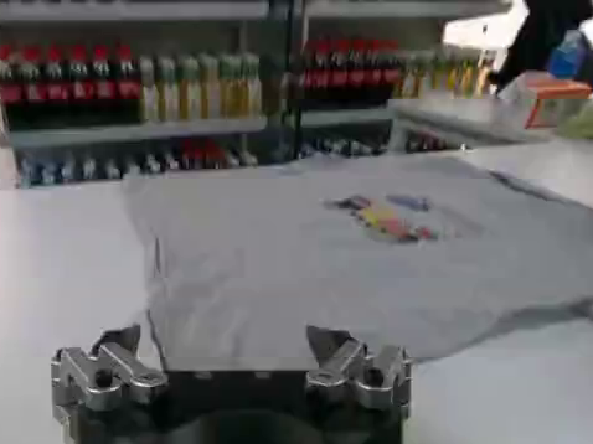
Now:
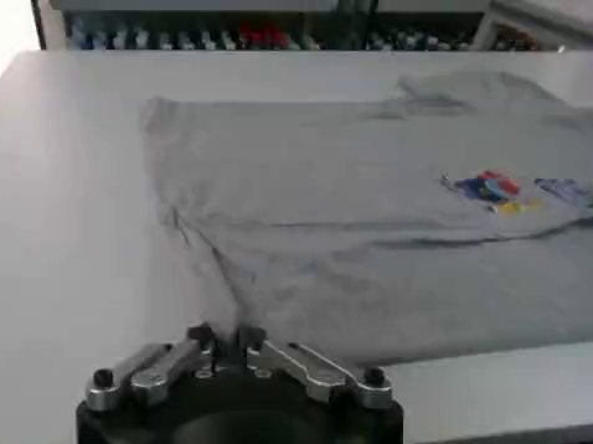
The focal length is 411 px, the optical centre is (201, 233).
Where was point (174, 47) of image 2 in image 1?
[120, 172]
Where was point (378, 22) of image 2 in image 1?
[306, 133]
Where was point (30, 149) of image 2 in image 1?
out of view
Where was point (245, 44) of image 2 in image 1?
[188, 162]
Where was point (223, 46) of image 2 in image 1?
[168, 165]
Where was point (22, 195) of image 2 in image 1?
out of view
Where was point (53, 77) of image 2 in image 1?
out of view
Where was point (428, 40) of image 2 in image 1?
[352, 144]
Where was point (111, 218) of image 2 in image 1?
[28, 374]
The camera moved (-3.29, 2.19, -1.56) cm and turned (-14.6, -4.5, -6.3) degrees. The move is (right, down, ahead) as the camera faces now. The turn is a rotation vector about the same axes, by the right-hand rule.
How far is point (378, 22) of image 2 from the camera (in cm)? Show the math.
Match in image 1: (306, 133)
Lens distortion: small
Corrected for the turn = (306, 133) rotated by (14.6, 4.5, 6.3) degrees = (372, 24)
Parallax in x = 372 - 378 = -6 px, too small to triangulate
Estimated depth ≈ 151.6 cm
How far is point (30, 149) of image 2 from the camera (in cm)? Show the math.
Match in image 1: out of view, so can't triangulate
Estimated depth ≈ 40.5 cm
